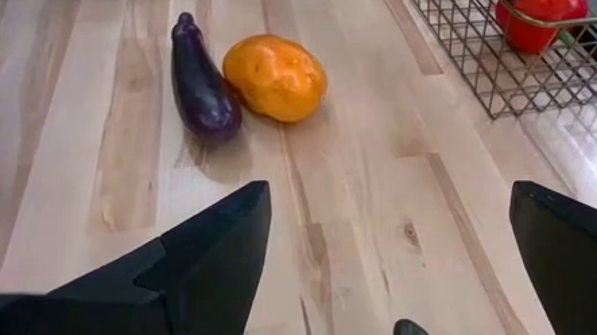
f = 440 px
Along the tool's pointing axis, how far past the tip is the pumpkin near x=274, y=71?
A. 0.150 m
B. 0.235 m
B
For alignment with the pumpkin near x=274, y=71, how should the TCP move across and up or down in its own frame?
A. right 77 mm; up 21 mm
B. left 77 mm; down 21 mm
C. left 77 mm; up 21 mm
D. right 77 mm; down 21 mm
B
